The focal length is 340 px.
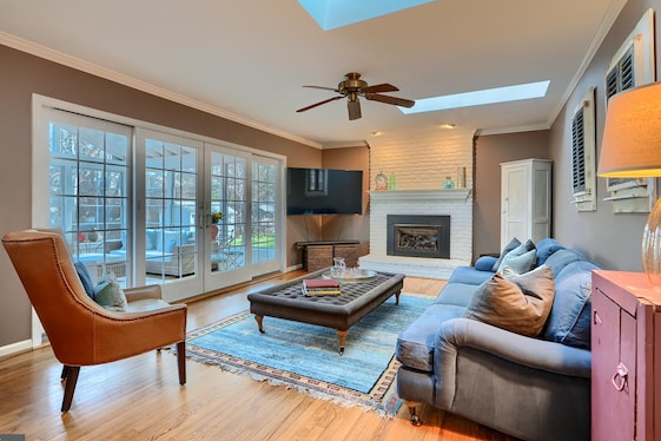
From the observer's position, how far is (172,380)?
7.58ft

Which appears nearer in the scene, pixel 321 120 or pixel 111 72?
pixel 111 72

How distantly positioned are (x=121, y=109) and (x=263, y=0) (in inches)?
84.8

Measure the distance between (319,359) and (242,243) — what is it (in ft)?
9.74

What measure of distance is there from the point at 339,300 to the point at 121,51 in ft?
9.21

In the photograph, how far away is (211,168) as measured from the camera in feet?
14.9

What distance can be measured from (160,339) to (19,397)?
886 millimetres

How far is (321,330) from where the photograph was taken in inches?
125

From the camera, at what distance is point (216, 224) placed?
4.68m

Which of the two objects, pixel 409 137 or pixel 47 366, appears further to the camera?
pixel 409 137

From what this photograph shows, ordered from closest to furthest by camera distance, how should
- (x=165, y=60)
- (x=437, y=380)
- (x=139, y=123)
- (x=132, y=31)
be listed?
(x=437, y=380) < (x=132, y=31) < (x=165, y=60) < (x=139, y=123)

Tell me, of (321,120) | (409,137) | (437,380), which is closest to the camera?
(437,380)

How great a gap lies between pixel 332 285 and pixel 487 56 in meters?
2.42

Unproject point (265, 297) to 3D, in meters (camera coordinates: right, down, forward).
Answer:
(-0.56, 0.66, 2.93)

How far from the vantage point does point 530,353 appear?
1.59 meters

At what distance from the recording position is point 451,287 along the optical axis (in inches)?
128

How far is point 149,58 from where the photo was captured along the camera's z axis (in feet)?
9.65

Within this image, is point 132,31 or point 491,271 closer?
point 132,31

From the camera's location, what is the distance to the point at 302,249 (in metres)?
6.41

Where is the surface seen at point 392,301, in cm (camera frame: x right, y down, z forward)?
(74, 96, 416)

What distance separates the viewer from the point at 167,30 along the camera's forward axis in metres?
2.47

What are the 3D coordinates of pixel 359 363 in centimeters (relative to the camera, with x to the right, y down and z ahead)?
(21, 103, 252)

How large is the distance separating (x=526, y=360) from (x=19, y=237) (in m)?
2.55
